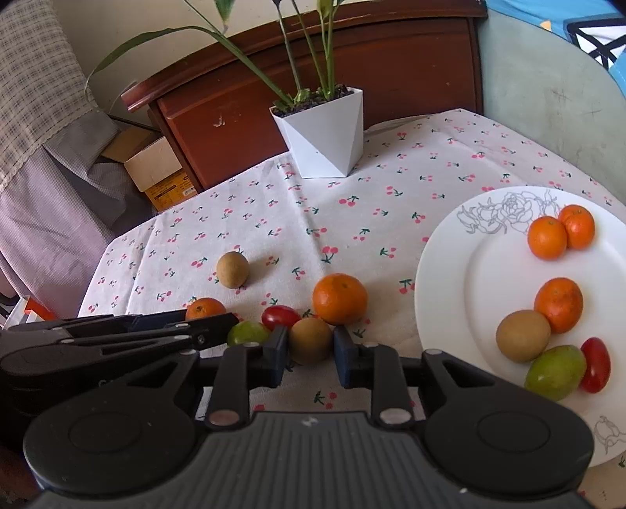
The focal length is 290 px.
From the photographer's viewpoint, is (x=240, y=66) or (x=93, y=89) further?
(x=93, y=89)

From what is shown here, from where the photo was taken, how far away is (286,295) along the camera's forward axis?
208mm

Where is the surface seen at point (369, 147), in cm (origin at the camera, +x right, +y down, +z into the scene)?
(7.6, -14.4, 33.7)

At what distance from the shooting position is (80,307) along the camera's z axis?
0.460 m

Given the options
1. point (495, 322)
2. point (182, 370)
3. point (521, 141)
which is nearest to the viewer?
point (182, 370)

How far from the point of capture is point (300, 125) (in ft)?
0.829

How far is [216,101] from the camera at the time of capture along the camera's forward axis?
0.989ft

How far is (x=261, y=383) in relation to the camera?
0.094m

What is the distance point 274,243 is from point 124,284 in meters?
0.184

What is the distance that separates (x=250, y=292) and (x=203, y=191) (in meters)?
0.236

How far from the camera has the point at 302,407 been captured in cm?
14.8

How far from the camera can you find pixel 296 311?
184 mm

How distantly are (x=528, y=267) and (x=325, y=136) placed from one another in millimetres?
214

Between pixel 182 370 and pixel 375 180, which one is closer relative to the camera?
pixel 182 370

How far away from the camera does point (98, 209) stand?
425 mm

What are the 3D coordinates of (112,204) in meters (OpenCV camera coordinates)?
(-0.366, -0.110, 0.448)

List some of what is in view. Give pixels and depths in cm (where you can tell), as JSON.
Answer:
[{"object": "brown kiwi", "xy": [310, 340], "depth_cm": 14.6}, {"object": "white plate", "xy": [441, 282], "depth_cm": 16.1}, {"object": "green fruit", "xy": [247, 333], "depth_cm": 16.3}, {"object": "red tomato", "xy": [280, 317]}]

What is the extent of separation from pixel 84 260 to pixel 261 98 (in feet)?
1.414
